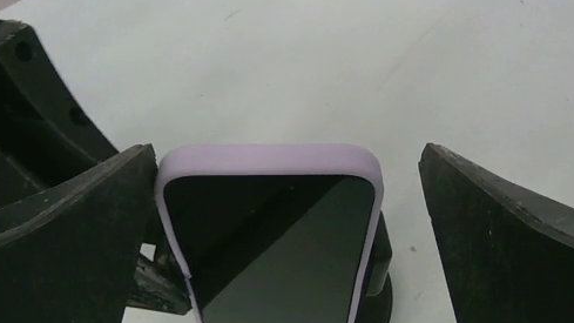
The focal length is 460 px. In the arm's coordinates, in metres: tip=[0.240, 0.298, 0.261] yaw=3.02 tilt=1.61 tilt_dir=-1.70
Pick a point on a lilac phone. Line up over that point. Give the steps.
Lilac phone: pixel (270, 223)
Where the gripper would land: (286, 156)
Gap right in the image ≈ -0.007 m
Gap up in the image ≈ -0.014 m
Image right, in the arm's axes = (cos(yaw), sin(yaw)) = (cos(3.02), sin(3.02)) = (-0.993, 0.121)
Image up, in the arm's axes = (-sin(yaw), cos(yaw)) = (-0.121, -0.993)
Move = gap right × image right + gap up × image up = -0.007 × (-0.993, 0.121) + (-0.014) × (-0.121, -0.993) = (0.009, 0.013) m
Goal = tip + move = (0.240, 0.298) + (0.009, 0.013) = (0.249, 0.311) m
Distance to move = √(0.009² + 0.013²) = 0.016 m
Lined up to begin with (within 0.02 m)? 0.016 < 0.02, so yes
